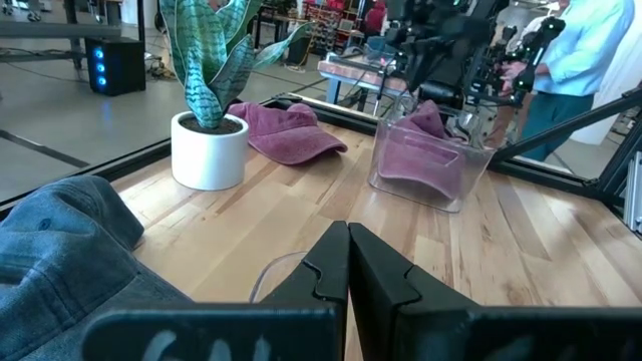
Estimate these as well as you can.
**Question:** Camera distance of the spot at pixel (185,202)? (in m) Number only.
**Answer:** 0.390

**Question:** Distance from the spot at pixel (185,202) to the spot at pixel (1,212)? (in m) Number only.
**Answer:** 0.159

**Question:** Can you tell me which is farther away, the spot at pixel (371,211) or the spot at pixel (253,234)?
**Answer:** spot at pixel (371,211)

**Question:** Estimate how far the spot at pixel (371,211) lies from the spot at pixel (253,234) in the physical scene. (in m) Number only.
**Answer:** 0.173

